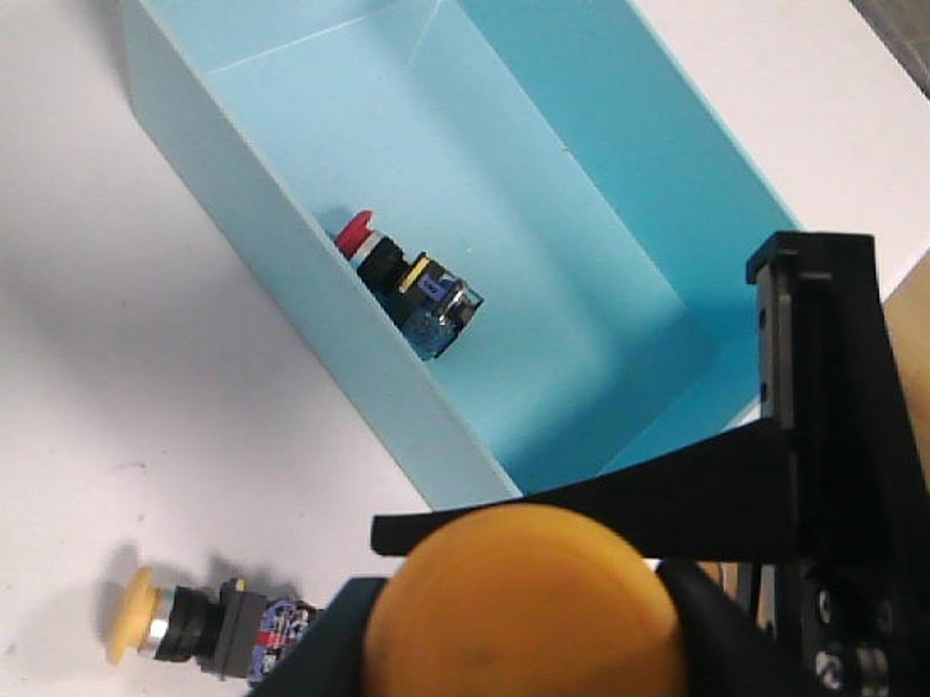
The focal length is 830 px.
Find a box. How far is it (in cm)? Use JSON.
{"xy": [528, 142], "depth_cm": 51.3}
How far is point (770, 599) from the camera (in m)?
0.16
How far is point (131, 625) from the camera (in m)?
0.32
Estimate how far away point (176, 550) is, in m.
0.37
